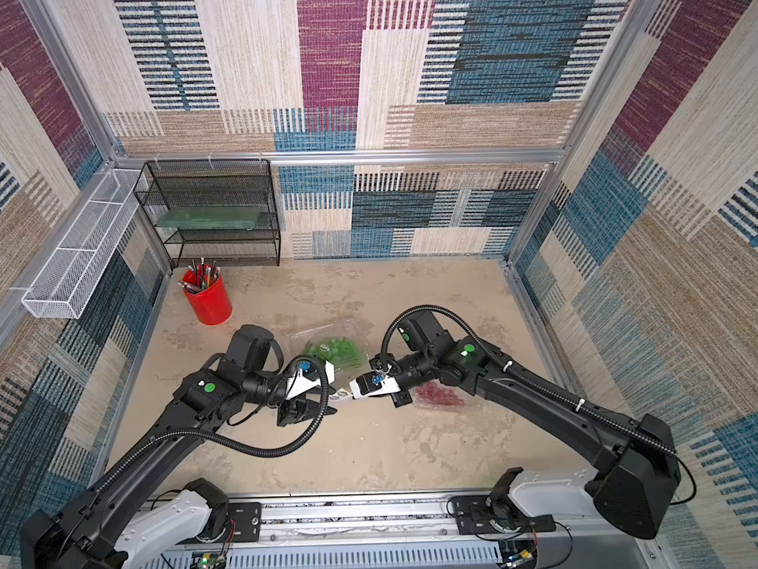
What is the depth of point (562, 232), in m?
1.01
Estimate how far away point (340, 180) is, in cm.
104.8
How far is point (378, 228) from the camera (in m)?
1.18
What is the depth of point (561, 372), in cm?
101.6
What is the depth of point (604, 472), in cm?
44.0
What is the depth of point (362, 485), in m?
0.80
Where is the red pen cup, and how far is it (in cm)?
(205, 289), 97.2 cm
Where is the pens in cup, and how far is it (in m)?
(201, 277), 1.013 m
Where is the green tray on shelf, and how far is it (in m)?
(184, 217), 1.000 m
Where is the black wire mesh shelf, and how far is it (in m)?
(200, 209), 1.092 m
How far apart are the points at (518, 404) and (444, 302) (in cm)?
63.8
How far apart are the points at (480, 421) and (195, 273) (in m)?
0.83
